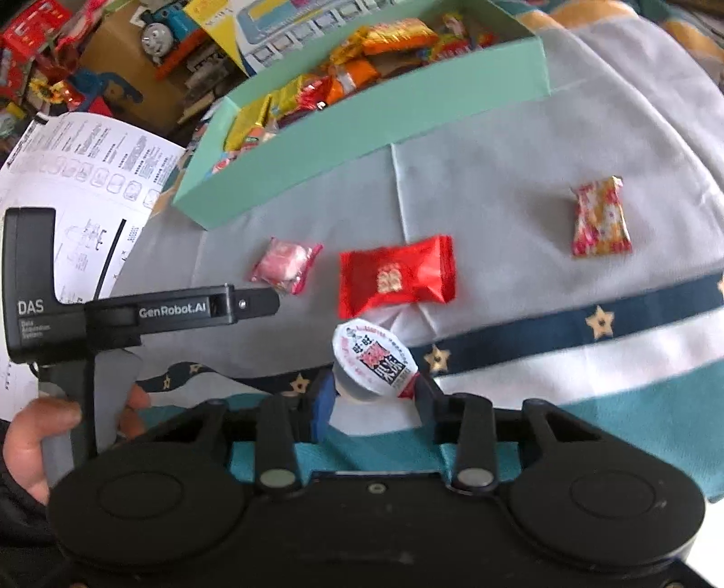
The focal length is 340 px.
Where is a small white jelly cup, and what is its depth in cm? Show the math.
Location: (373, 362)
Opposite edges: (334, 360), (412, 358)
Size in the image = sqrt((412 - 334)^2 + (360 - 358)^2) = 78 px
Actual size ≈ 3.4 cm
Distance = focal length * actual size / size in the image = 340 * 3.4 / 78 = 14.8 cm
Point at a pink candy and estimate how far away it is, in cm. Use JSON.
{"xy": [287, 265], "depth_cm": 24.8}
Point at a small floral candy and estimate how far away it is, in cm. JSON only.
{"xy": [599, 220], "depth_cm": 15.5}
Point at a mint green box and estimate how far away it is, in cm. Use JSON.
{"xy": [362, 121], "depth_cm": 24.8}
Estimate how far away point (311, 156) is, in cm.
27.8
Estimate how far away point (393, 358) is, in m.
0.142
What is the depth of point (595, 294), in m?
0.150
